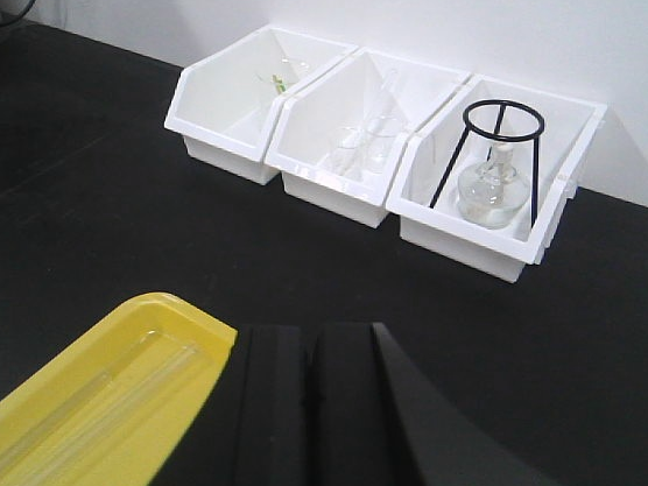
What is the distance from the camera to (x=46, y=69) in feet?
3.261

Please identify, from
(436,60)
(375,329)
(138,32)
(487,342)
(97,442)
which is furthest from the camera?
(138,32)

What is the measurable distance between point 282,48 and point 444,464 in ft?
2.757

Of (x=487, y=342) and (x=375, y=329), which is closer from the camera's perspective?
(x=375, y=329)

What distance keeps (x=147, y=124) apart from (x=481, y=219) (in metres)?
0.507

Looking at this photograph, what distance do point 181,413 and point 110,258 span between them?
223 mm

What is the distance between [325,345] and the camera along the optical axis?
0.363 feet

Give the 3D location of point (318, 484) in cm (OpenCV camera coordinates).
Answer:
(-0.1, 3.2, 7.8)

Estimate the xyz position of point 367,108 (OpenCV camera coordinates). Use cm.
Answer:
(6.2, -18.9, 80.3)

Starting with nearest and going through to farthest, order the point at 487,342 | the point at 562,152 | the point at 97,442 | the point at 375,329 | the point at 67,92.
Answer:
the point at 375,329 < the point at 97,442 < the point at 487,342 < the point at 562,152 < the point at 67,92

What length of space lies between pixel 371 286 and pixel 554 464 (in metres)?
0.227

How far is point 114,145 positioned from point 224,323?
15.14 inches

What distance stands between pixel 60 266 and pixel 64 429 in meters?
0.205

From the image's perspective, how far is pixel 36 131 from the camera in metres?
0.834

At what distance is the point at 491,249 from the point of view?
58.8 centimetres

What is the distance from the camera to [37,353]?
53.2 cm

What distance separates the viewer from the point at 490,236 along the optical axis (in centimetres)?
56.6

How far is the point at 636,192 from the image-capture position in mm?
708

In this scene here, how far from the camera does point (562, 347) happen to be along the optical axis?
1.803 feet

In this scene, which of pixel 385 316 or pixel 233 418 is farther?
pixel 385 316

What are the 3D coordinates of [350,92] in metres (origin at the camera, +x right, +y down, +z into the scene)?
(0.035, -0.202, 0.763)

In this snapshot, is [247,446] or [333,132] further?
[333,132]

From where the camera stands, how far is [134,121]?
2.819ft
